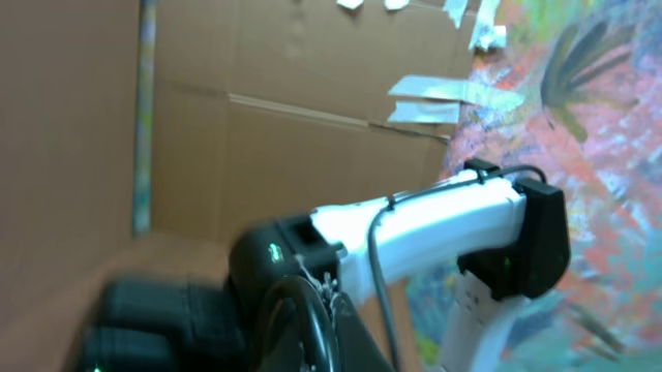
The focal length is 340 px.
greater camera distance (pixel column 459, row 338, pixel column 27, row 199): Pixel column 27, row 199.
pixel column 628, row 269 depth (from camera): 961 mm.
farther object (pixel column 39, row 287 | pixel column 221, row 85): Pixel column 221, row 85.
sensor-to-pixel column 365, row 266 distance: 233 mm.
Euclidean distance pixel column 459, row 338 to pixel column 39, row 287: 810 mm.
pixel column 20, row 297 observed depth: 644 mm.
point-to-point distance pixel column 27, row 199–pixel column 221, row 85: 488 mm.
